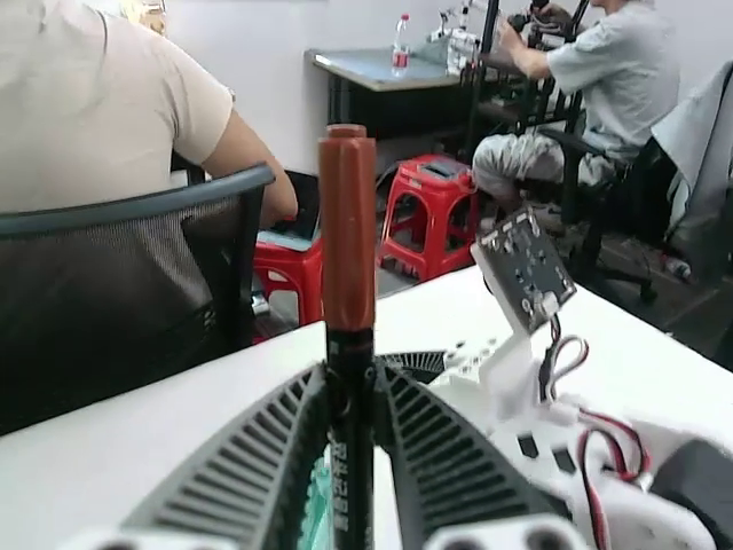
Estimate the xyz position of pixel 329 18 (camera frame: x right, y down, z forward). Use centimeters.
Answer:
(-17.6, -118.6, 237.6)

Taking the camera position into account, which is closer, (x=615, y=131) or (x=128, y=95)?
(x=128, y=95)

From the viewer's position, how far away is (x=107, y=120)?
643mm

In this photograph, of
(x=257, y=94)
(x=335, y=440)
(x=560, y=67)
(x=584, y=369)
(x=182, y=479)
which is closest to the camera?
(x=182, y=479)

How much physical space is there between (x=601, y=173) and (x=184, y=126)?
1397mm

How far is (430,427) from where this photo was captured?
0.103 metres

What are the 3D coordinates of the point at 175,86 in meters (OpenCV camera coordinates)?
(-0.260, -0.260, 0.704)

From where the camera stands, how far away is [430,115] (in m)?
2.536

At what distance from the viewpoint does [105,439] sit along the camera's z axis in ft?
1.779

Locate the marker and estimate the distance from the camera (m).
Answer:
(346, 264), 0.115 m

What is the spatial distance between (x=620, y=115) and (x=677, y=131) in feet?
1.062

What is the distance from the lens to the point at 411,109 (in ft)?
8.114

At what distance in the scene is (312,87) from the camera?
247.9 centimetres

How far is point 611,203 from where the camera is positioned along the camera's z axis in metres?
1.740

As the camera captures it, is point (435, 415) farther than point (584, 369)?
No

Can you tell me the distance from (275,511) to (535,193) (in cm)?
192.7

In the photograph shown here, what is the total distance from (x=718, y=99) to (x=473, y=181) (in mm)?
823

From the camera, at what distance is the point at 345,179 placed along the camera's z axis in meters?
0.108
